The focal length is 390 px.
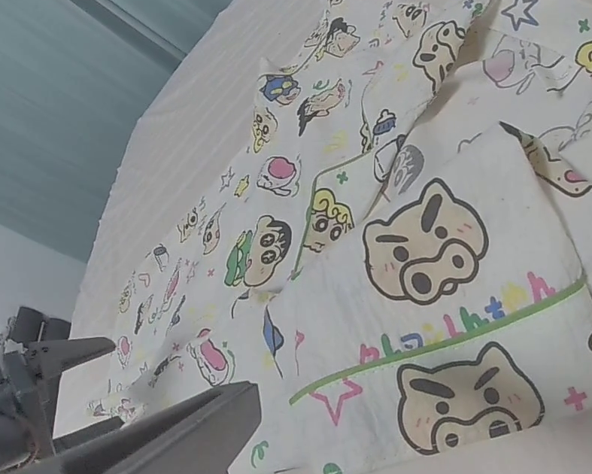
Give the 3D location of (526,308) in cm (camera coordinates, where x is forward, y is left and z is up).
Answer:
(11.5, -7.5, -2.6)

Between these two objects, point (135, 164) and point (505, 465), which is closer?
point (505, 465)

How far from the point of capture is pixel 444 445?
131 mm

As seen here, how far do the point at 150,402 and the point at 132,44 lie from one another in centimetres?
161.9

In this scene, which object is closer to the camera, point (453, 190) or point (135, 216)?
point (453, 190)

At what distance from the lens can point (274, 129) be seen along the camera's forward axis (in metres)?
0.384

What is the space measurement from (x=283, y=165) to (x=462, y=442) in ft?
0.838

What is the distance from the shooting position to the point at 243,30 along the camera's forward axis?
78.9cm

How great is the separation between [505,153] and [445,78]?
0.381 feet

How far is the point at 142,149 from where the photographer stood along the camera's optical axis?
1.111 meters

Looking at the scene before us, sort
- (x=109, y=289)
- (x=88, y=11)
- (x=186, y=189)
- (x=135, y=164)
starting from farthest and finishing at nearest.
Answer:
(x=88, y=11), (x=135, y=164), (x=109, y=289), (x=186, y=189)

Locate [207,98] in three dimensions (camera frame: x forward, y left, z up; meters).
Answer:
(0.725, 0.174, 0.252)

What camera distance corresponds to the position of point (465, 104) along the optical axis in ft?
0.660

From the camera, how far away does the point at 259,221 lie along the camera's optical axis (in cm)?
31.0

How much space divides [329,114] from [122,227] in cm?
69.5

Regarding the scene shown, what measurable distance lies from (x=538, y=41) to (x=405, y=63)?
0.285ft

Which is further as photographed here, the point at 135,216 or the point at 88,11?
the point at 88,11

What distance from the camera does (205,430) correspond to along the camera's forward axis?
80 mm

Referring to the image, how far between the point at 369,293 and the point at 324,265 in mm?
27

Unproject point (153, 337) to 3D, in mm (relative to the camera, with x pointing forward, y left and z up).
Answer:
(449, 163, -112)

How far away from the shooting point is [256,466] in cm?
21.4

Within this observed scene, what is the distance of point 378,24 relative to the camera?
11.81 inches

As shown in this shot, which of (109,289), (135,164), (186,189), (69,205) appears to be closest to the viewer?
(186,189)
